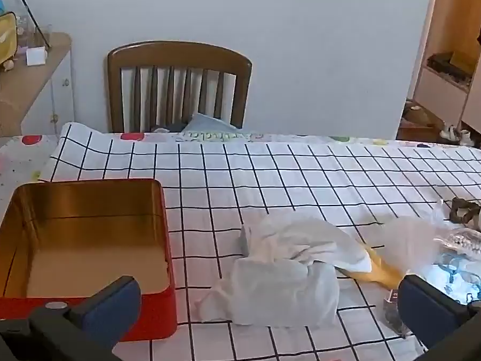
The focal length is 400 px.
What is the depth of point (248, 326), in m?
0.377
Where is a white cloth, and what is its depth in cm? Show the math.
Location: (284, 284)
Edges: (243, 258), (335, 312)
Apparent size = √((335 − 243)² + (312 − 258)²) = 107 px
True size ≈ 11.1 cm
Distance from the camera = focal length × true size / apparent size = 400 × 11.1 / 107 = 41.5 cm
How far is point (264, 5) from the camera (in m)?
1.238
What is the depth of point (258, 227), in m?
0.472
